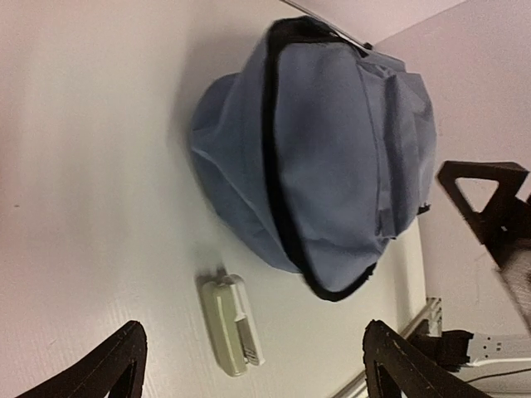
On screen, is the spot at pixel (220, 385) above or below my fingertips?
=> below
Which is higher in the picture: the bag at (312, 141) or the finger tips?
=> the bag at (312, 141)
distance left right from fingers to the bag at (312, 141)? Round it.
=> 5 centimeters right
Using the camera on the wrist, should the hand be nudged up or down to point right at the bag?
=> up
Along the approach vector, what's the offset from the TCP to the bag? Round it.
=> 19 centimeters
